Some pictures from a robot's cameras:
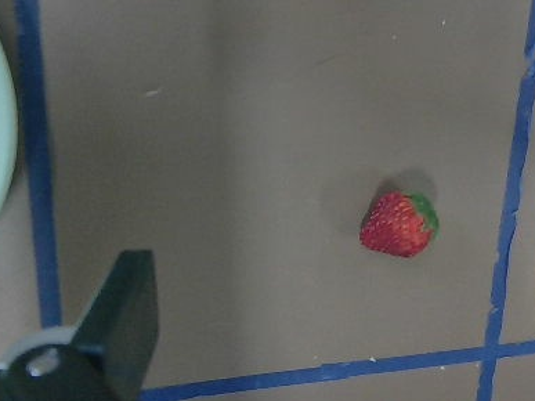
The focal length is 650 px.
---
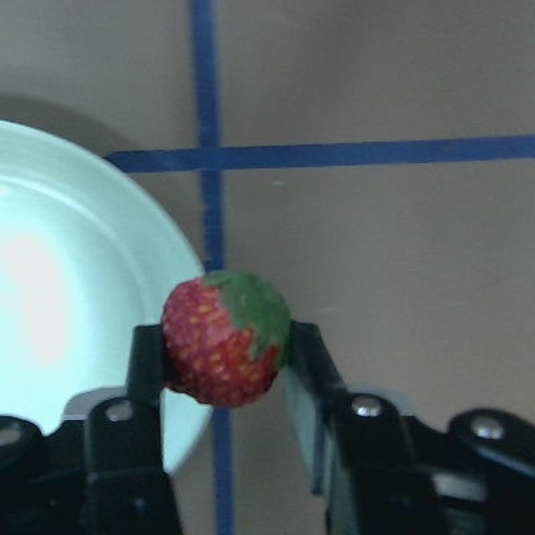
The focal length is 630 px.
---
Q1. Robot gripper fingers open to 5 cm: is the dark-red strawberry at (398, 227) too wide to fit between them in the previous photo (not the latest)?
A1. No

